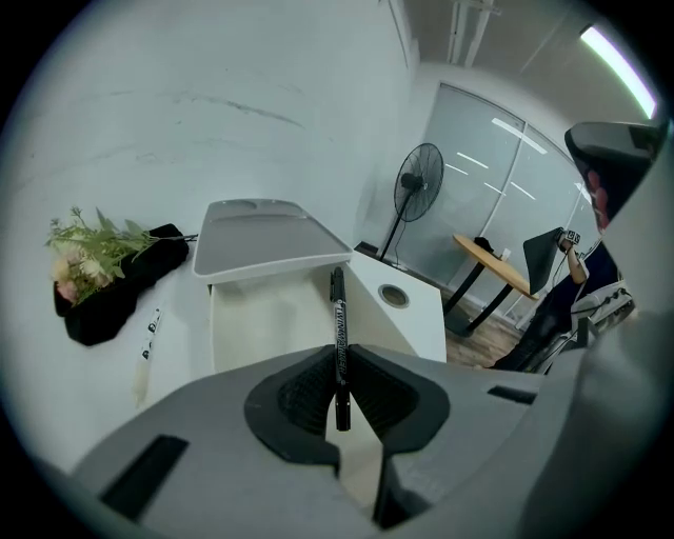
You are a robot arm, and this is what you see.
How far back from the lens is the fan at pixel column 418, row 192?
(A) 239cm
(B) 146cm
(C) 392cm
B
Range to the spot at pixel column 473, row 235?
(A) 159cm
(B) 262cm
(C) 97cm
A
What's the 3D distance the fan at pixel column 418, row 192 to the spot at pixel column 380, row 277?
(A) 36cm
(B) 75cm
(C) 323cm
(D) 156cm
D
Check whether the distance from the camera to the spot at pixel column 434, row 357 exceeds 11cm.
(A) No
(B) Yes
B
From where this photo was taken, how far away is the spot at pixel column 272, row 220?
(A) 15cm
(B) 26cm
B
Tell me the distance between the camera and the spot at pixel column 425, row 266.
(A) 750cm
(B) 316cm
(C) 205cm
(D) 487cm
C
Which one is less deep in the scene, the spot at pixel column 380, row 277 or the spot at pixel column 294, row 173?
(A) the spot at pixel column 380, row 277
(B) the spot at pixel column 294, row 173
A
Camera distance of the spot at pixel column 276, row 205?
(A) 146cm
(B) 32cm
(C) 15cm
(D) 69cm
B
